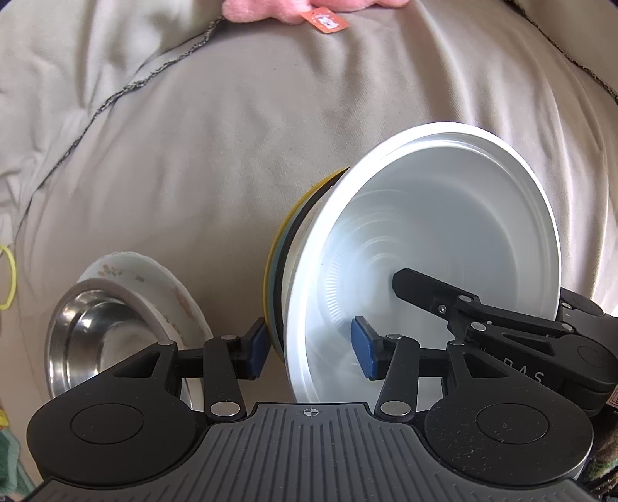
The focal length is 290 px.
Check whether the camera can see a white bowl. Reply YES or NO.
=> YES
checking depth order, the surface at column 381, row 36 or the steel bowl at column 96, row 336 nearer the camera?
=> steel bowl at column 96, row 336
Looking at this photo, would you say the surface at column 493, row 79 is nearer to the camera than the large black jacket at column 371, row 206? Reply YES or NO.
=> can't see any large black jacket
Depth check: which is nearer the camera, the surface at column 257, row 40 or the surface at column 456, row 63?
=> surface at column 456, row 63
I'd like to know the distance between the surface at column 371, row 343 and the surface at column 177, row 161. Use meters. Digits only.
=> 0.252
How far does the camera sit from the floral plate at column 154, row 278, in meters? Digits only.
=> 0.201
